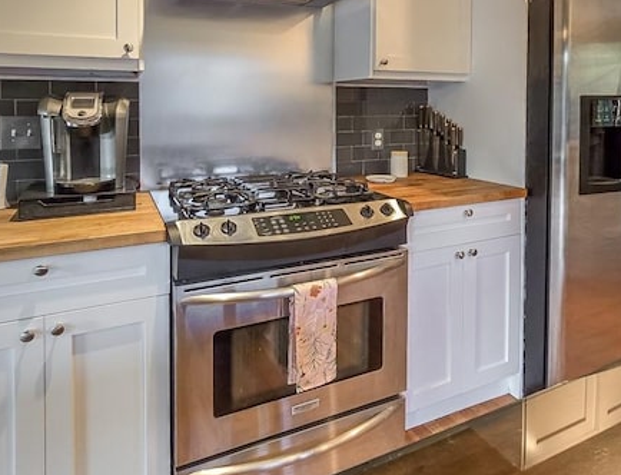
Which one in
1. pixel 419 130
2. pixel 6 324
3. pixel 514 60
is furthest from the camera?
pixel 419 130

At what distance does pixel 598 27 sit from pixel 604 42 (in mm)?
67

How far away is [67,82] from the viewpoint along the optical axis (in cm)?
227

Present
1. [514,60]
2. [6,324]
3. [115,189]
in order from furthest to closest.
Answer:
[514,60]
[115,189]
[6,324]

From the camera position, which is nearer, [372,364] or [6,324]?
[6,324]

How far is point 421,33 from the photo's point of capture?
102 inches

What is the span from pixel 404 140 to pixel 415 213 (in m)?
0.94

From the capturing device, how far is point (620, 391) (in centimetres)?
106

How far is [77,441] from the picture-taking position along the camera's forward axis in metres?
1.72

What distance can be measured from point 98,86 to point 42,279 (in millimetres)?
1034

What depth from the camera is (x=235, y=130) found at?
2.60 meters

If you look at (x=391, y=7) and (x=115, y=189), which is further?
(x=391, y=7)

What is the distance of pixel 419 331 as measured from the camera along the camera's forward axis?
2286 mm

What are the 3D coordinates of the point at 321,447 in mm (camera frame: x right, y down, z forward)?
(41, 733, 2029)

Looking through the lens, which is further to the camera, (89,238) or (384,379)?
(384,379)

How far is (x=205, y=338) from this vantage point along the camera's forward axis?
5.87 ft

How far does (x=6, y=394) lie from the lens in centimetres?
161

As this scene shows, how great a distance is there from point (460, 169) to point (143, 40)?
1.58 meters

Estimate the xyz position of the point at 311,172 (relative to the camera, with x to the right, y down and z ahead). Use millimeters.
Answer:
(6, -315, 2713)

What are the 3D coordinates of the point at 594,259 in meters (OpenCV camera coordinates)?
(1.26, 0.10, 2.43)

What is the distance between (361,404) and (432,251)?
0.65 m

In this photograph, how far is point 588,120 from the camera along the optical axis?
7.62 feet

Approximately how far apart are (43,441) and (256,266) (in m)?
0.76
